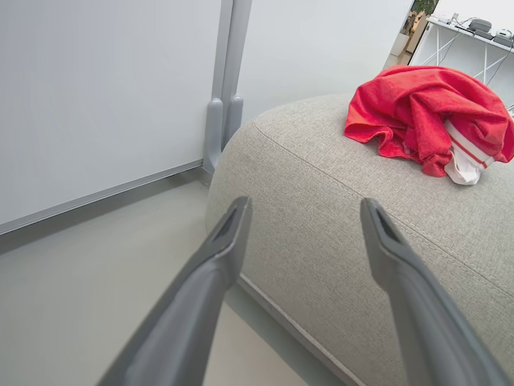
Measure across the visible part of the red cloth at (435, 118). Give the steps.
Physical size ≈ 11.6 cm
Endpoints: (418, 162), (456, 70)
Size in the image = √((456 − 418)² + (162 − 70)²) = 100 px
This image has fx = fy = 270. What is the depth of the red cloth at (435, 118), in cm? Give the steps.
Depth = focal length × physical size ÷ size in the image = 270 × 11.6 ÷ 100 = 31.3 cm
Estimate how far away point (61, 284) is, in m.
0.427
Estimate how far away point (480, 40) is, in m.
2.924
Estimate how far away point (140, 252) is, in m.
0.516
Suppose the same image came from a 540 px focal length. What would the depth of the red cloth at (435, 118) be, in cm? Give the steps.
Depth = focal length × physical size ÷ size in the image = 540 × 11.6 ÷ 100 = 62.6 cm
